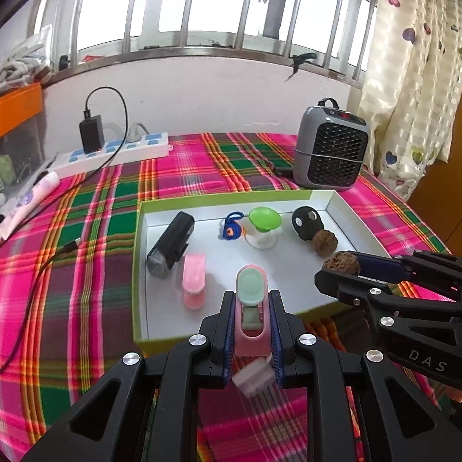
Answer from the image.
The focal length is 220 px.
Can you confirm whether the pink clip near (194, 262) is wider than 40 millimeters?
A: Yes B: No
-> B
To move the pink clip near (194, 262) onto the spot where the tray near (161, 320) is, which way and how far in camera left/right, up/down and forward/back?
A: right by 25 millimeters, then down by 45 millimeters, then back by 19 millimeters B: left by 25 millimeters, then down by 45 millimeters, then back by 19 millimeters C: left by 25 millimeters, then up by 45 millimeters, then back by 19 millimeters D: right by 25 millimeters, then up by 45 millimeters, then back by 19 millimeters
-> B
